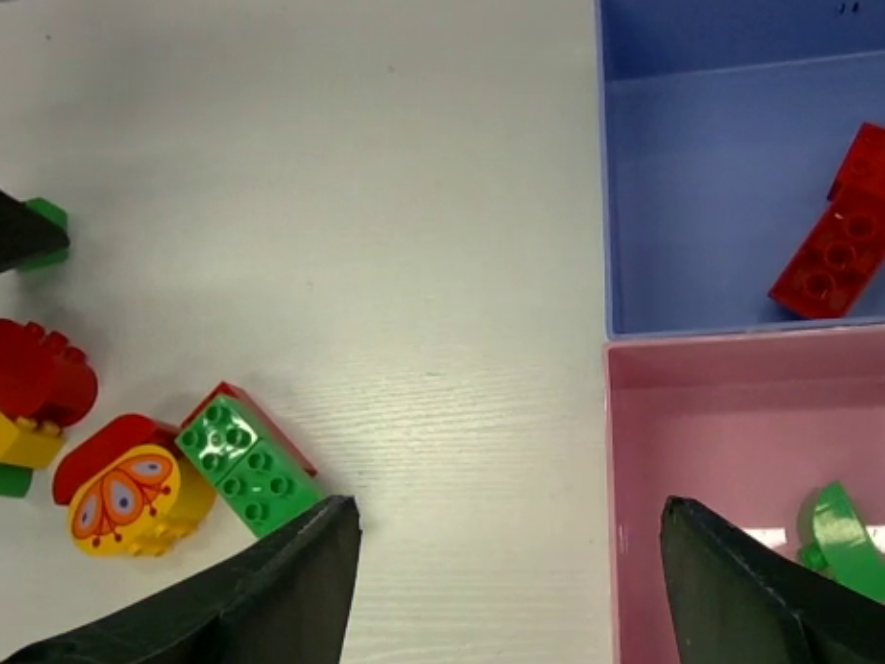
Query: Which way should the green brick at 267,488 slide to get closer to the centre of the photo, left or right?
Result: Right
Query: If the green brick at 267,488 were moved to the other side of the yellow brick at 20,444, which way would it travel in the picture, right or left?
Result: Left
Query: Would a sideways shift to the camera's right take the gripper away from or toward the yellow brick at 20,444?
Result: Away from
